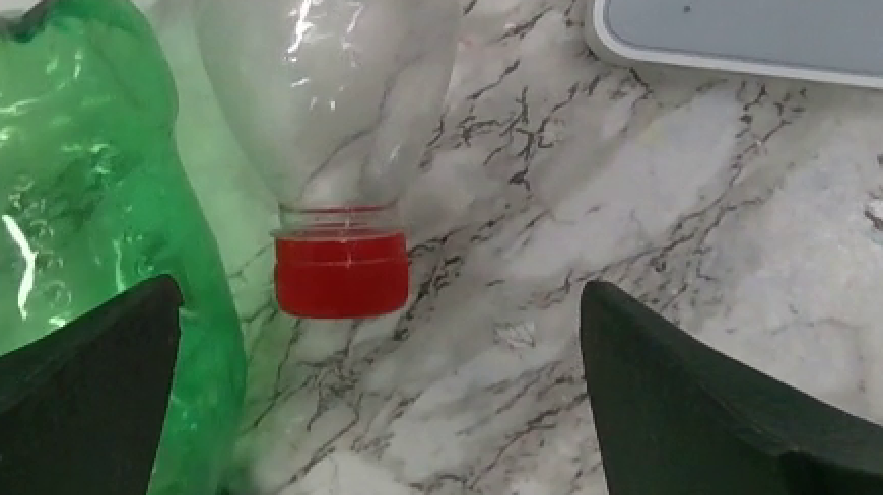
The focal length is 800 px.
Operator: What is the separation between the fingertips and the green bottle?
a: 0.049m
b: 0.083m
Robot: b
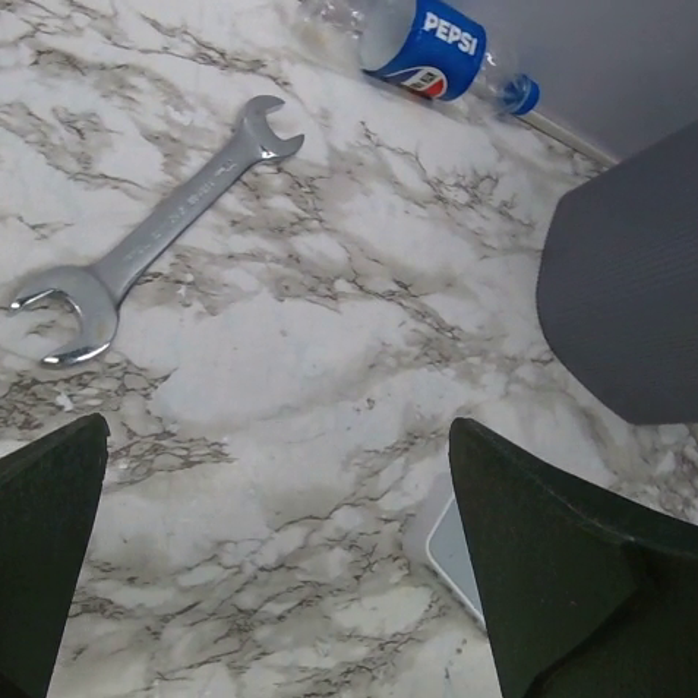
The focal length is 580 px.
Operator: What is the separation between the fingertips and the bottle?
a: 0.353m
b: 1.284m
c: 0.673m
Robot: a
